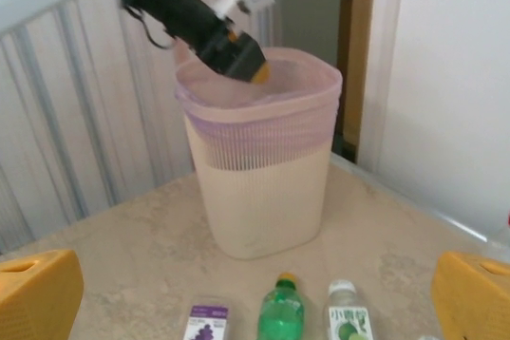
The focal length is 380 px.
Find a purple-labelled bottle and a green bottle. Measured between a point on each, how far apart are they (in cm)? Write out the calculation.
Purple-labelled bottle: at (204, 335), depth ≈ 49.1 cm
Green bottle: at (279, 326), depth ≈ 48.9 cm
Difference across the image ≈ 10.0 cm
Depth difference = 49.1 − 48.9 = 0.2 cm
Total distance = √(difference across the image² + depth difference²) = √(10.0² + 0.2²) = 10.0 cm
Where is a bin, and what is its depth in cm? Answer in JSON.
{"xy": [266, 183], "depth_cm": 56.3}
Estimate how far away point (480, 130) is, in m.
0.69
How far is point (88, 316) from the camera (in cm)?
57.1
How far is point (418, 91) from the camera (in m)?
0.77
